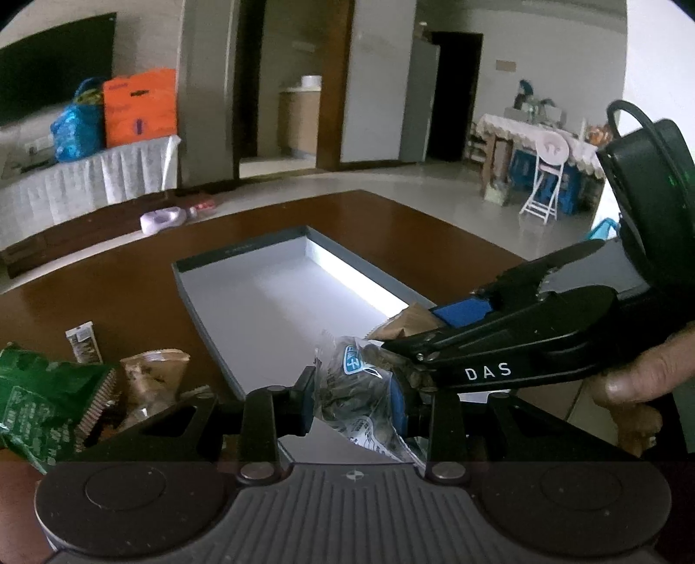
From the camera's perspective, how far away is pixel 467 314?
0.661ft

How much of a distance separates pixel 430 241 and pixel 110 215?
1657 millimetres

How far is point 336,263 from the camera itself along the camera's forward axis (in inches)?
13.56

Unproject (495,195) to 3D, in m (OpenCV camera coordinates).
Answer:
(1.130, -0.764, 2.269)

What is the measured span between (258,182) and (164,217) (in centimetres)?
96.8

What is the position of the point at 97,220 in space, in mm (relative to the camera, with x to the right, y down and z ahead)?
(-1334, -378, 1263)

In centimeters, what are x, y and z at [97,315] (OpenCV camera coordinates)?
(-27.1, 2.4, 26.2)

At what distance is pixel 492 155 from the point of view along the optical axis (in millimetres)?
2200

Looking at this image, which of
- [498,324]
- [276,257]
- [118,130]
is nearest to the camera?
[498,324]

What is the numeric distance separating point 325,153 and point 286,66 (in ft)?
4.482

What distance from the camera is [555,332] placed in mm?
98

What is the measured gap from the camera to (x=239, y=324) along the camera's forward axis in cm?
27.6

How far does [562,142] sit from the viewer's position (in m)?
1.604

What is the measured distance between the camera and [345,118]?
244.7 centimetres

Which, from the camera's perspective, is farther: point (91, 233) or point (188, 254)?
point (91, 233)

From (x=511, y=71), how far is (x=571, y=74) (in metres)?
0.776

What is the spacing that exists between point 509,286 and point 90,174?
177.3cm

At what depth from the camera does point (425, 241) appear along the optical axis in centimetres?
46.8

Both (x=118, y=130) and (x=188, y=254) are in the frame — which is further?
(x=118, y=130)

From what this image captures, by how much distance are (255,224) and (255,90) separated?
319.3 cm

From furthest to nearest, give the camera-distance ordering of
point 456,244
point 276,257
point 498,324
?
point 456,244 > point 276,257 > point 498,324

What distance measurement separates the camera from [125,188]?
1.295 m

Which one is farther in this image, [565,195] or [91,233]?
[565,195]
